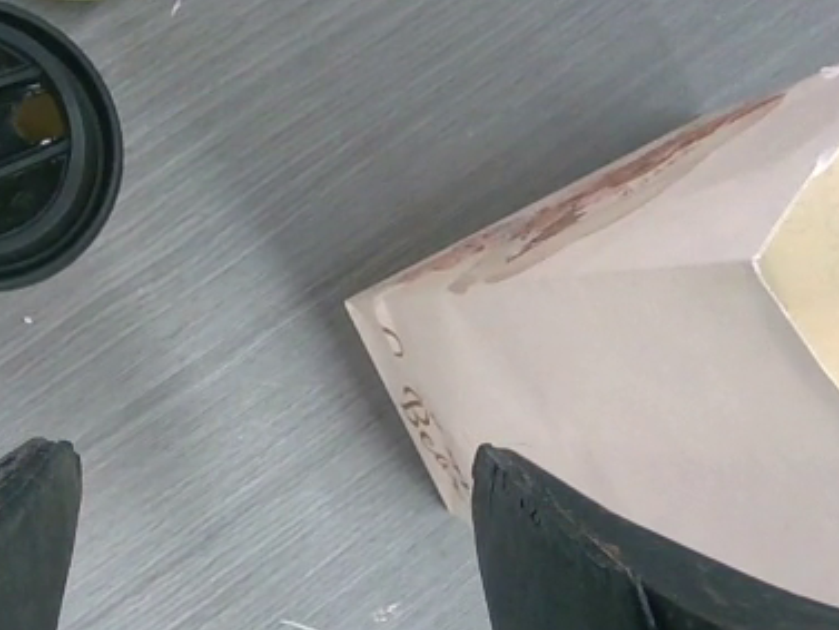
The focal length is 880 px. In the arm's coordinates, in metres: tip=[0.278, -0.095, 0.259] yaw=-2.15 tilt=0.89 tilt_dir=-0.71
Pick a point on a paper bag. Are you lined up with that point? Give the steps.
Paper bag: pixel (737, 335)
Spot straight below the gripper: (186, 392)
Error right in the image ≈ 0.082 m
Error up in the image ≈ 0.021 m
Image right, in the arm's axes = (cos(yaw), sin(yaw)) = (cos(-2.15), sin(-2.15)) = (-0.547, -0.837)
Image up, in the arm's axes = (-sin(yaw), cos(yaw)) = (0.837, -0.547)
Move = error right × image right + error up × image up = 0.082 × (-0.547, -0.837) + 0.021 × (0.837, -0.547) = (-0.027, -0.080) m
Target = tip + move = (0.278, -0.095) + (-0.027, -0.080) = (0.251, -0.175) m
Distance to move = √((-0.027)² + (-0.080)²) = 0.084 m
Lined up (within 0.02 m)? 0.084 ≥ 0.02, so no
